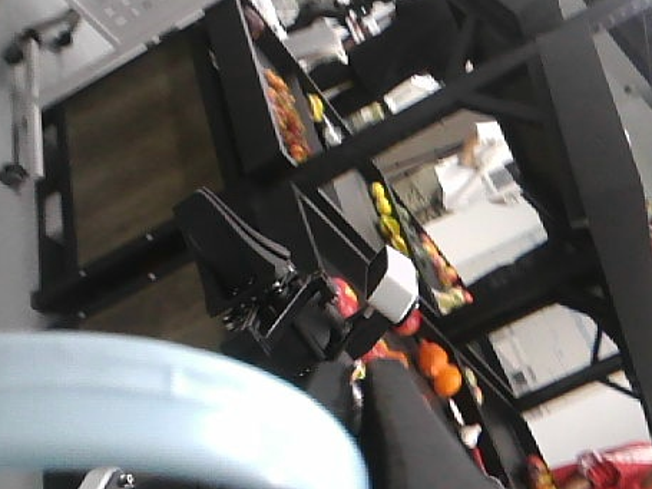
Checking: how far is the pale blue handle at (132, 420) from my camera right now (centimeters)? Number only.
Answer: 6.8
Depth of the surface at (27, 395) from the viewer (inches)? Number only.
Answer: 2.7
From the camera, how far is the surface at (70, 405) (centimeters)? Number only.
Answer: 6.8
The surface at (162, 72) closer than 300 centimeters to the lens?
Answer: Yes
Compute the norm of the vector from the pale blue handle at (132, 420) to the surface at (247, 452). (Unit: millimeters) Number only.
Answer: 16
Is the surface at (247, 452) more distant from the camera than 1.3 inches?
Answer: Yes
